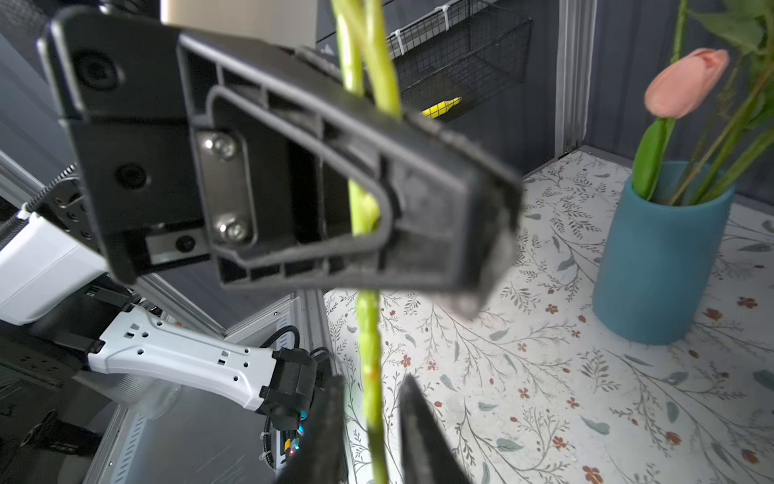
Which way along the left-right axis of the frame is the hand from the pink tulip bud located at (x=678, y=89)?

Left.

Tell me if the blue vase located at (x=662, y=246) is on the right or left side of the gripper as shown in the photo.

Right.

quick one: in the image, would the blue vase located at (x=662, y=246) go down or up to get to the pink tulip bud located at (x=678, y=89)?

Up.

